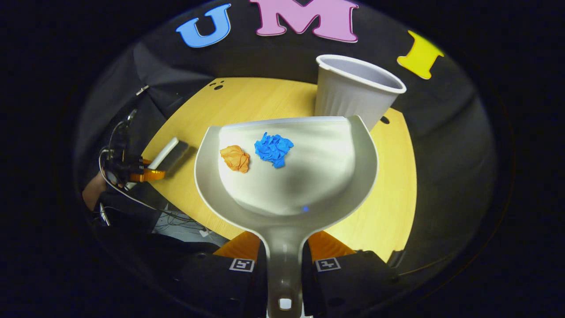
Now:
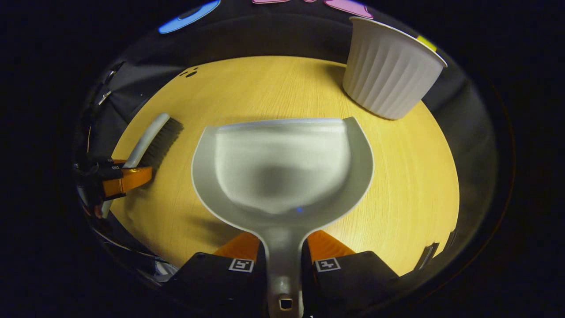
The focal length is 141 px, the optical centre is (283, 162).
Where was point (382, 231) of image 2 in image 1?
hidden
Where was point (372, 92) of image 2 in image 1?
hidden
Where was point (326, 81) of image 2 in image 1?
[308, 111]
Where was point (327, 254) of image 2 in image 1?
on the gripper
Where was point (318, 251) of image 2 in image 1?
on the gripper
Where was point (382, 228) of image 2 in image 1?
hidden
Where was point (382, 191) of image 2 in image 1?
hidden
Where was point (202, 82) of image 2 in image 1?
[224, 99]
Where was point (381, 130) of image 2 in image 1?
hidden
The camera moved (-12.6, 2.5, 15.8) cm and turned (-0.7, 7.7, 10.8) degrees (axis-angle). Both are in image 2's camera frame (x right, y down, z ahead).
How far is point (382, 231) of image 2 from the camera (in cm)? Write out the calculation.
Match in image 1: hidden, so can't triangulate
Depth ≈ 14.7 cm
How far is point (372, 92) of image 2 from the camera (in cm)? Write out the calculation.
Match in image 1: hidden, so can't triangulate
Depth ≈ 19.8 cm
